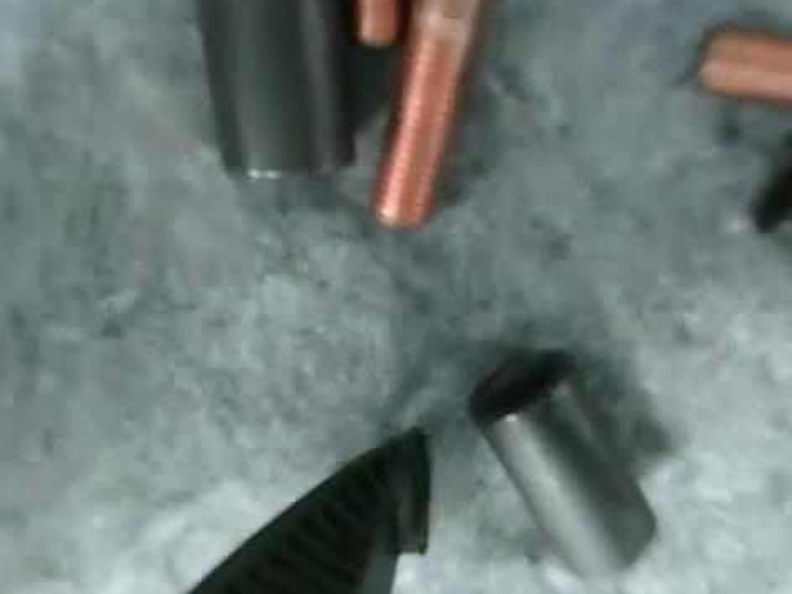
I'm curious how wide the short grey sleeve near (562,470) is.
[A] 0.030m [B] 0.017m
B
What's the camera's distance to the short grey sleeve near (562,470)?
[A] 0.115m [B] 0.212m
A
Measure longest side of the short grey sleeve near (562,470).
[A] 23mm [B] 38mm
B
